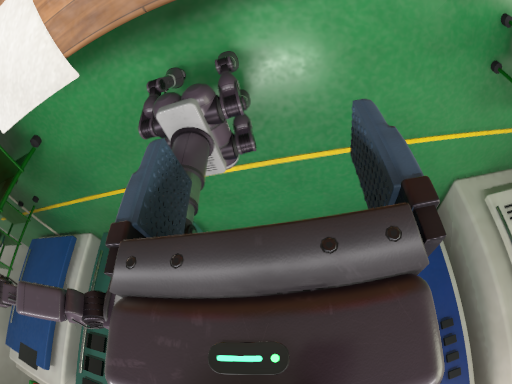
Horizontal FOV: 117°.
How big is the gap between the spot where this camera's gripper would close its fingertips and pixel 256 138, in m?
1.735

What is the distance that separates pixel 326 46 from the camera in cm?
124.7

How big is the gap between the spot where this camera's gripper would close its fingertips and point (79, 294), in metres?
0.810

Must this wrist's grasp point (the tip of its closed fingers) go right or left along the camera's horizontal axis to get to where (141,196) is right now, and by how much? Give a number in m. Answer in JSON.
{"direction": "left", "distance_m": 0.052}

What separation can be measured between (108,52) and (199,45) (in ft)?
1.928

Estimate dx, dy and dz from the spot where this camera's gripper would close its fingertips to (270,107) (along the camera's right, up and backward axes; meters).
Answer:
(0.094, 0.537, -1.477)

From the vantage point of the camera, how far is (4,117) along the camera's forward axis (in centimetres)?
59.3

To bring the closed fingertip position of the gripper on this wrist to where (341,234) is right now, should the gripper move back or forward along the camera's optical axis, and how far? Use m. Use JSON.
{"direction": "back", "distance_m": 0.066}

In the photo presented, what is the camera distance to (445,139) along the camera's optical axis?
176.7 cm

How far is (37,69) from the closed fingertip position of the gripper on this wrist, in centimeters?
85.6

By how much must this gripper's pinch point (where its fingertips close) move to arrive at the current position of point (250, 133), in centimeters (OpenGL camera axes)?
(-2.9, 25.1, -103.2)

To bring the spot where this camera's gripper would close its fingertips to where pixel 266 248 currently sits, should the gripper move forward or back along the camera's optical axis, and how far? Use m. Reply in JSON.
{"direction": "back", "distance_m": 0.064}

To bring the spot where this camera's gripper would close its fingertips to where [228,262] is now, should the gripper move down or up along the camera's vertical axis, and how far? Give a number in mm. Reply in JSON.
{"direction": "down", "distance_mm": 44}

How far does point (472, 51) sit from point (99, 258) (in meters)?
3.891

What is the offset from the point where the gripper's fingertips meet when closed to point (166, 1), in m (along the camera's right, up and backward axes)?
(-0.217, 0.431, -0.325)

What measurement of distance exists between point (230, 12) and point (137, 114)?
95.7 cm

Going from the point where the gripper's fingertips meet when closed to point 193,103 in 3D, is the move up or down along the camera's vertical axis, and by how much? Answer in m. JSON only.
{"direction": "up", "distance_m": 0.318}

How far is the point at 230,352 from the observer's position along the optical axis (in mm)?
50

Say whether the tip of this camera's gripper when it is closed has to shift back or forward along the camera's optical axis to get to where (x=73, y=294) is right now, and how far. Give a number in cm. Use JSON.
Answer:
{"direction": "forward", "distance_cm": 45.8}

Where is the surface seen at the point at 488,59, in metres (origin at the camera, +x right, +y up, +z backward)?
(1.720, 0.980, -1.096)
